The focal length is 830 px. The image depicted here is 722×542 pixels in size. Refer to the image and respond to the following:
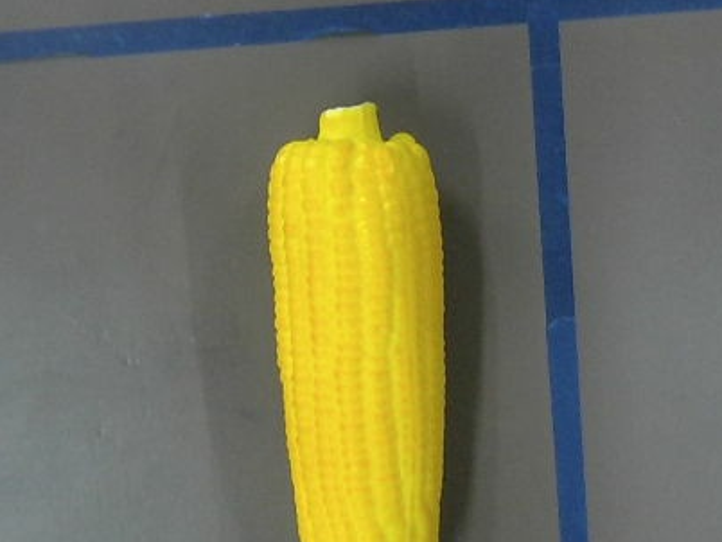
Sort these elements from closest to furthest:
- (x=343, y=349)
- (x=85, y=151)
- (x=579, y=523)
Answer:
1. (x=343, y=349)
2. (x=85, y=151)
3. (x=579, y=523)

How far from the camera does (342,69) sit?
0.266 meters

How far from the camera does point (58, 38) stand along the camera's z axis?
259 mm

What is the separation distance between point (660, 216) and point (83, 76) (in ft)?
0.624

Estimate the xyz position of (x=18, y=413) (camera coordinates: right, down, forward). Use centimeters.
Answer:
(-11.2, 4.7, 26.9)

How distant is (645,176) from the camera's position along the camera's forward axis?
0.902 feet

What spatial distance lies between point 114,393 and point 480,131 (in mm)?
146

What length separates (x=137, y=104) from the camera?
0.263 m

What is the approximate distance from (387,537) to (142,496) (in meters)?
0.088

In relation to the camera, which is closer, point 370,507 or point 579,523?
point 370,507

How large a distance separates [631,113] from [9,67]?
0.646 ft

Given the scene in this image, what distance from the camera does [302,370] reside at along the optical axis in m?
0.236

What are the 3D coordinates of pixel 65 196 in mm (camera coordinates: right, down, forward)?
(-94, -24, 264)

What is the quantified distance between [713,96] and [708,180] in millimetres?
27

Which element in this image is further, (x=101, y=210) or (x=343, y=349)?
(x=101, y=210)

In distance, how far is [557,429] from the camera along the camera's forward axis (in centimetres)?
28.1

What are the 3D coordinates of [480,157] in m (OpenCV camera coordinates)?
(0.038, -0.037, 0.271)

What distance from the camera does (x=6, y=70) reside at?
0.850ft

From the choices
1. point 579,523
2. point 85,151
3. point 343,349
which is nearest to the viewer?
point 343,349

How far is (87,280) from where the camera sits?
0.875ft

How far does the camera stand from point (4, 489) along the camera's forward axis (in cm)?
27.1

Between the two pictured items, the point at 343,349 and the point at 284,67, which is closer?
the point at 343,349

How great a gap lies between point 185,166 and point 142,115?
0.020 m
